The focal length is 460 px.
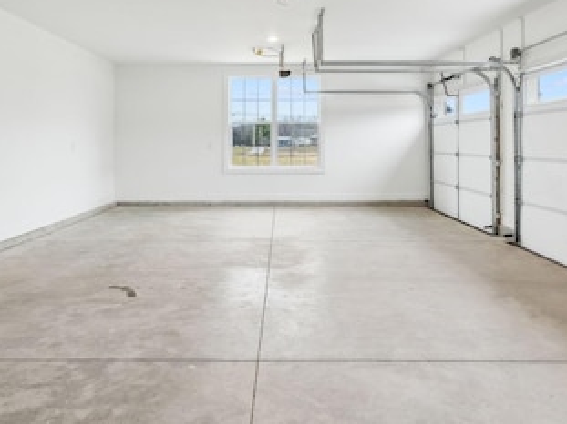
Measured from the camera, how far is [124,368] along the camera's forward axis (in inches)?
99.4

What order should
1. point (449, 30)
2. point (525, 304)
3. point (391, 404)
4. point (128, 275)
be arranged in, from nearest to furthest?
point (391, 404) < point (525, 304) < point (128, 275) < point (449, 30)

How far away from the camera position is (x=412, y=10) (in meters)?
4.69

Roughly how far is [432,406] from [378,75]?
22.7ft

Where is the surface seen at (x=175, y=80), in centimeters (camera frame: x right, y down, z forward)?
(-197, -245, 823)

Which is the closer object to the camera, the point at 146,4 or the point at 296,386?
the point at 296,386

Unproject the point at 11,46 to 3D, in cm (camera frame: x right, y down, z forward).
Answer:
(-310, -192, 508)

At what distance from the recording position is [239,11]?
4.78 meters

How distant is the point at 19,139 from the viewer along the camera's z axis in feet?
17.7

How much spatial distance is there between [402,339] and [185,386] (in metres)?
1.30

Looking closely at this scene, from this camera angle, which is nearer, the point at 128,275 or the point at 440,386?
the point at 440,386

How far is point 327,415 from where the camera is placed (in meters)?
2.10

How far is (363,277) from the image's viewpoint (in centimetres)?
416

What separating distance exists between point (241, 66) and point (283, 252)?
447 cm

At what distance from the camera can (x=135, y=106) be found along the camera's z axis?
8277 millimetres

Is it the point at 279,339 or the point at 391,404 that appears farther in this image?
the point at 279,339

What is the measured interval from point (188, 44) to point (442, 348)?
17.8 ft

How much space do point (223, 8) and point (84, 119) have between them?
357 centimetres

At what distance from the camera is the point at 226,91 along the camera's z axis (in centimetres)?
827

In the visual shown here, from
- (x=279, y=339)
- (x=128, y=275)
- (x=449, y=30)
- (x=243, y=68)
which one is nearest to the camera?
(x=279, y=339)

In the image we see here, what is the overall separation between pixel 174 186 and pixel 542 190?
19.7 ft

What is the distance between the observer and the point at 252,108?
8422 mm

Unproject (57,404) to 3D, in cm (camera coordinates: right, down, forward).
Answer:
(-101, 84, 219)
